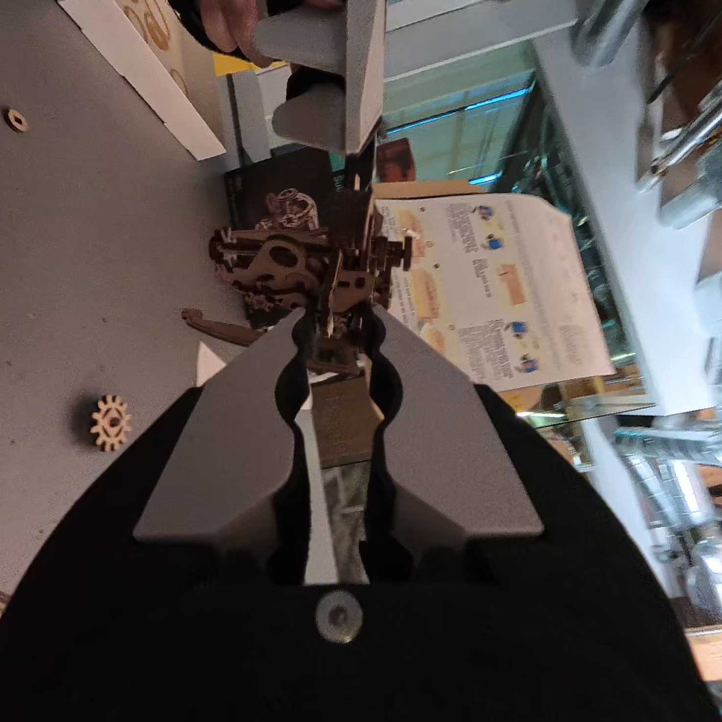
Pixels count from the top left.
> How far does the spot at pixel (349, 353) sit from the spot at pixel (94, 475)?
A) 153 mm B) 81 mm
A)
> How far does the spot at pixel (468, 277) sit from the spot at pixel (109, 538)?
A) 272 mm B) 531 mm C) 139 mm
B)
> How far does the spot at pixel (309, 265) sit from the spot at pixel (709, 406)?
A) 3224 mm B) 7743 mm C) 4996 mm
A)
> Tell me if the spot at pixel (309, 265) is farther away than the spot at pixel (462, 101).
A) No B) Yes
A)
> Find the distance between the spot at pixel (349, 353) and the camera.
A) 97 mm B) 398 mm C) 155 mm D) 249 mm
C)
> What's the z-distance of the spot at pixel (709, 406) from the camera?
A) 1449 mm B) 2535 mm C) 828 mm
B)
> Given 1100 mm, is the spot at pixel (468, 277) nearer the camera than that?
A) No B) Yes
B)
